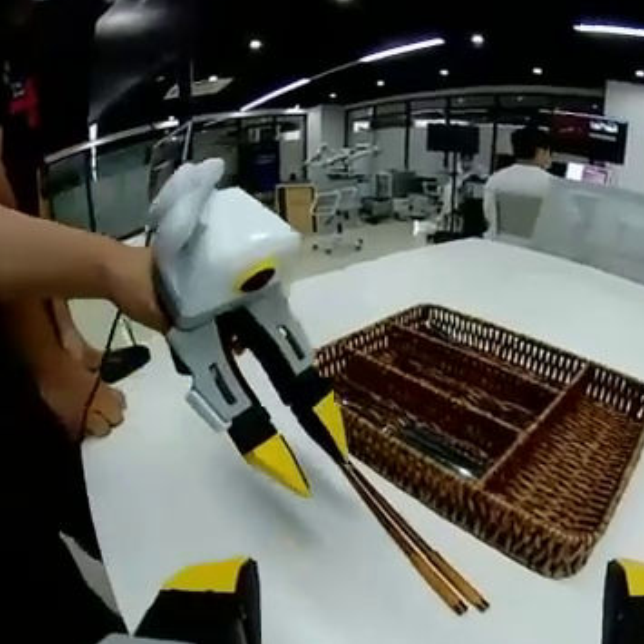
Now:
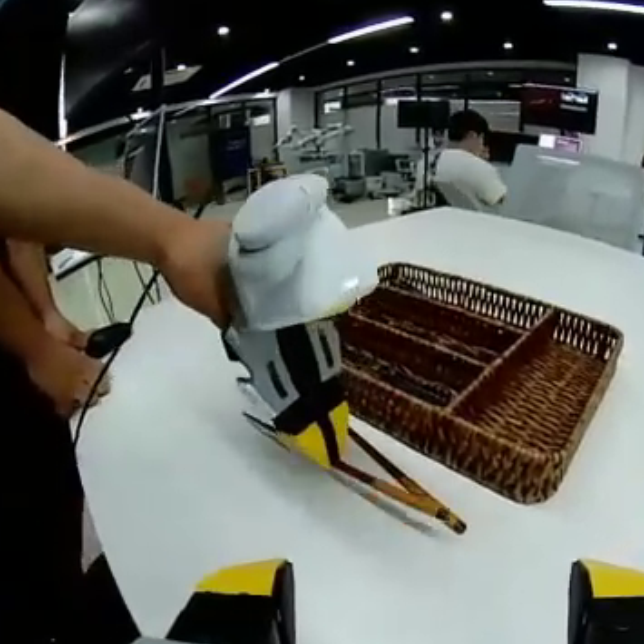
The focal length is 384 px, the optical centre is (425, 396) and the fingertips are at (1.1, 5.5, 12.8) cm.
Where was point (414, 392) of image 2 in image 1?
[444, 456]
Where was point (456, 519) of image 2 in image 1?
[480, 598]
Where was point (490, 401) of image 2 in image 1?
[521, 466]
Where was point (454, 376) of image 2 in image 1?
[485, 437]
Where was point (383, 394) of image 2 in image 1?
[412, 459]
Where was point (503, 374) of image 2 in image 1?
[536, 438]
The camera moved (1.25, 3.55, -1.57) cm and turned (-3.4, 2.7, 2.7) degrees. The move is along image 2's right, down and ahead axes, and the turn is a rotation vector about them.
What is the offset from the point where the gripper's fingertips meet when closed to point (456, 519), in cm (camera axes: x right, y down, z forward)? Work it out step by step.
In image 1: (480, 598)
Lens distortion: too large to triangulate
Depth ≈ 26.7 cm
Right of the camera ≈ 2.2 cm
Down from the camera ≈ 8.9 cm
From the fingertips = (right, down, depth) − fingertips = (2.2, 8.9, 26.7) − (1.1, 5.5, 12.8) = (1.1, 3.4, 13.9) cm
Would the fingertips close on that exact spot? no
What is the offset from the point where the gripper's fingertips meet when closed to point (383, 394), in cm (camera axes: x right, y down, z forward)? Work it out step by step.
In image 1: (412, 459)
Lens distortion: small
With the camera's turn undone = (412, 459) rotated by (3.4, -2.7, -2.7) degrees = (396, 437)
Parallax in y = 437 − 394 = 43 px
Pixels from centre = 437 − 396 = 41 px
Depth = (focal length × move down − pixels from centre × move ahead) ÷ parallax = (384 × 3.55 − 41 × (-1.57)) ÷ 43 = (1363.2 − (-64.37)) ÷ 43 = 1427.57 ÷ 43 = 33.2 cm
Right of the camera = (x − centre x) × depth ÷ focal length = (383 − 425) × 33.2 ÷ 384 = -3.6 cm
Down from the camera = (y − centre y) × depth ÷ focal length = (394 − 396) × 33.2 ÷ 384 = -0.2 cm
From the fingertips = (right, down, depth) − fingertips = (-3.6, -0.2, 33.2) − (1.1, 5.5, 12.8) = (-4.7, -5.7, 20.4) cm
Would the fingertips close on that exact spot? no
